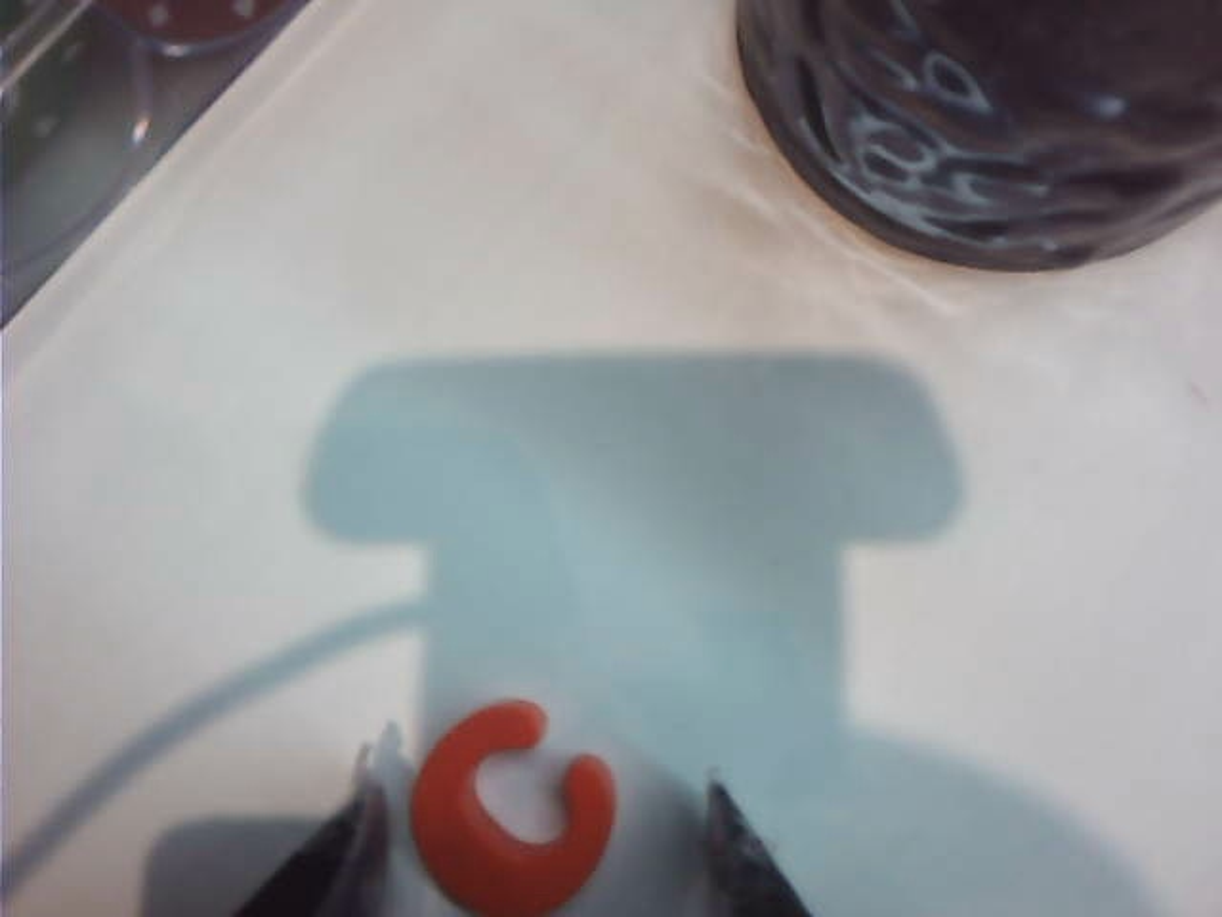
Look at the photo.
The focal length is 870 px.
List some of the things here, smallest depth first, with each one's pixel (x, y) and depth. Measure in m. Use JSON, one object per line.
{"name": "dark brown ceramic cup", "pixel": [995, 134], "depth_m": 0.084}
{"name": "red C-shaped object", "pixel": [487, 872], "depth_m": 0.105}
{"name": "clear plastic tray", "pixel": [94, 94], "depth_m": 0.108}

